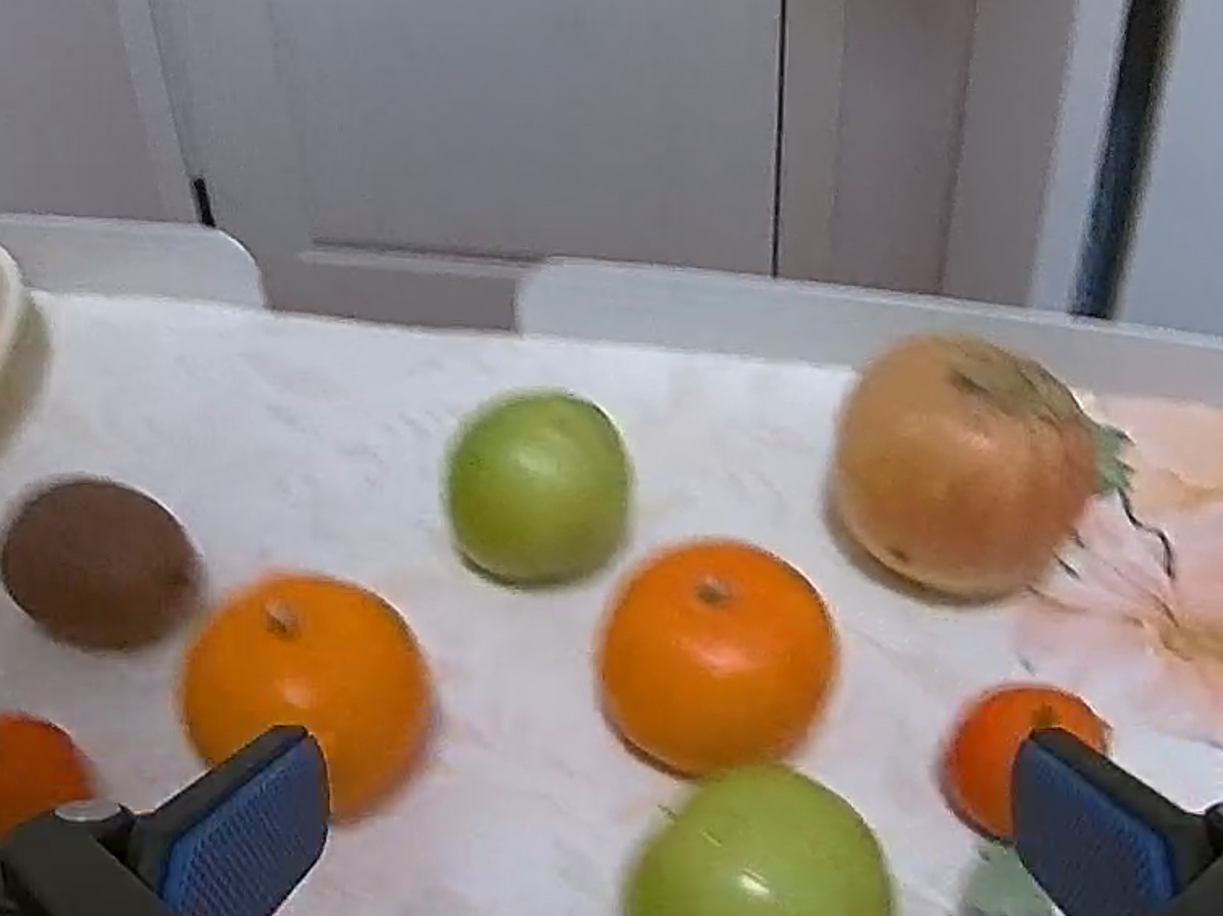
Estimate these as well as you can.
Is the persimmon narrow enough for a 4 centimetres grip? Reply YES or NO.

NO

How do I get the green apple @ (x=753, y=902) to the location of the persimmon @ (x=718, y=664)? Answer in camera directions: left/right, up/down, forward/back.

left 0.4 centimetres; up 3.7 centimetres; forward 5.3 centimetres

